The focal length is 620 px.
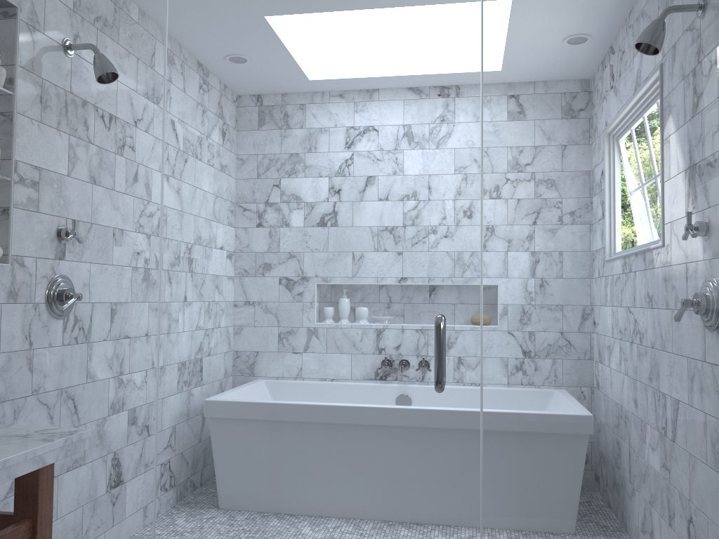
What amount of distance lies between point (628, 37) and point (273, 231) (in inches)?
149

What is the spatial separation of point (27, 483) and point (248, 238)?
477 centimetres

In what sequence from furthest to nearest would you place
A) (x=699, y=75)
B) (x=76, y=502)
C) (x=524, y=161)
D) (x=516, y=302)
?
(x=524, y=161) > (x=516, y=302) > (x=699, y=75) > (x=76, y=502)

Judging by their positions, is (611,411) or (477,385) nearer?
(611,411)

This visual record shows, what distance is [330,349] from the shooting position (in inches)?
218

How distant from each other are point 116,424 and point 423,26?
16.0ft

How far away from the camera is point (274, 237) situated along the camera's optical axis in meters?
6.06

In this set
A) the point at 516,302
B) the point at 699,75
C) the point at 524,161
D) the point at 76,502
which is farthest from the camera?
the point at 524,161

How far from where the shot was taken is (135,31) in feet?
19.0

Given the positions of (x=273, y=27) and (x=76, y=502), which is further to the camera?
(x=273, y=27)

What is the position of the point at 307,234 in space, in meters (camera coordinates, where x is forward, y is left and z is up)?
(6.03, 0.50, 0.34)

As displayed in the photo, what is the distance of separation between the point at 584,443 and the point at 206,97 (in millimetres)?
4687

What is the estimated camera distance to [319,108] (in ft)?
21.5

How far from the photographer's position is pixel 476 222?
597 centimetres

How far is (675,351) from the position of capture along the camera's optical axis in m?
4.33

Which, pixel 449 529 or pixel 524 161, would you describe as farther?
pixel 524 161

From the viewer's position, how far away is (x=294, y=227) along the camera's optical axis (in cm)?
608

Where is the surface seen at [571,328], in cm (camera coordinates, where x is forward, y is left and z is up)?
(557, -189, -52)

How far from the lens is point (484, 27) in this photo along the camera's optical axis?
6480 mm

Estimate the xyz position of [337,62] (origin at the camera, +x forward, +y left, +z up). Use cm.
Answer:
(650, 23, 217)

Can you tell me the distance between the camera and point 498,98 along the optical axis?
642 centimetres

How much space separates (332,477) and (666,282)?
283cm

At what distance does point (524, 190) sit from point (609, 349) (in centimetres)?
176
